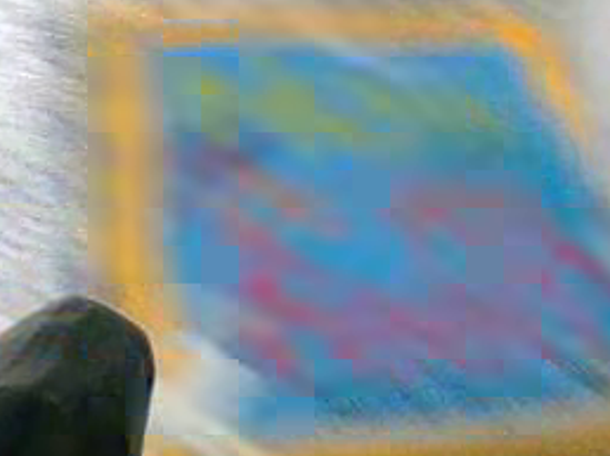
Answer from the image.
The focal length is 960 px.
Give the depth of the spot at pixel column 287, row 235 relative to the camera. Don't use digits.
twenty centimetres
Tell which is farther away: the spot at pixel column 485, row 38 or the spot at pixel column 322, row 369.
the spot at pixel column 485, row 38
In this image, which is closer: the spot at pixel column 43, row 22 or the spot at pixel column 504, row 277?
the spot at pixel column 504, row 277
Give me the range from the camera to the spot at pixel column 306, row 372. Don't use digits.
eighteen centimetres
